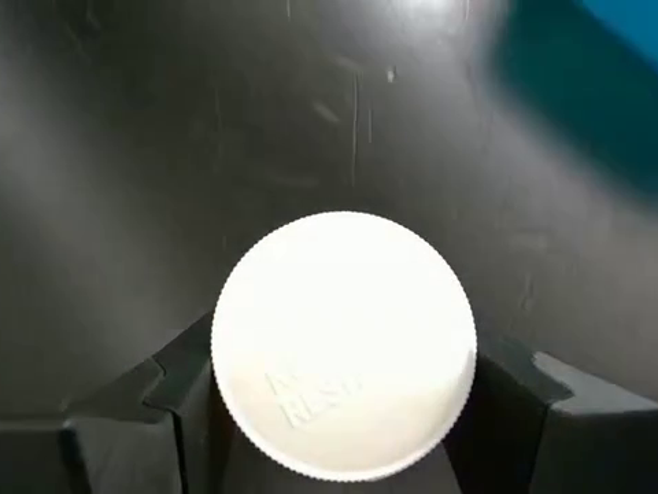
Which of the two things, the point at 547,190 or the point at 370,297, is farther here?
the point at 547,190

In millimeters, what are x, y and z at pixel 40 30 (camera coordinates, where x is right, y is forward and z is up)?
(-137, 199, 103)

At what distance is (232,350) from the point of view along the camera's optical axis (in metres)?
0.071

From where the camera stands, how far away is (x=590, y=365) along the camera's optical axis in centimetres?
18.0

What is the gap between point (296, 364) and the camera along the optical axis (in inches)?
2.80

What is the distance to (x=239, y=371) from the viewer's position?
2.77 inches

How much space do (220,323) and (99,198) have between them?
134 millimetres

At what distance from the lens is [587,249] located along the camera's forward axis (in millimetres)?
196

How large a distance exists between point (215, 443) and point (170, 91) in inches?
6.69

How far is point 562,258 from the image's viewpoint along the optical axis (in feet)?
0.634

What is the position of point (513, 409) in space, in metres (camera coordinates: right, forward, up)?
(0.028, 0.071, -0.025)

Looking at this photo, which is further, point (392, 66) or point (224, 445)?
point (392, 66)

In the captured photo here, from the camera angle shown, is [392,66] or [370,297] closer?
[370,297]

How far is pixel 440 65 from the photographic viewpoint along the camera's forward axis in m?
0.219

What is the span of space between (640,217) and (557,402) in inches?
7.05

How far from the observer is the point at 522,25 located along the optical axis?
0.233m

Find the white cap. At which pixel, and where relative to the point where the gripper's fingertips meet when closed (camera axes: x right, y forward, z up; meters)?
[270, 412], offset (-0.011, -0.040, -0.008)
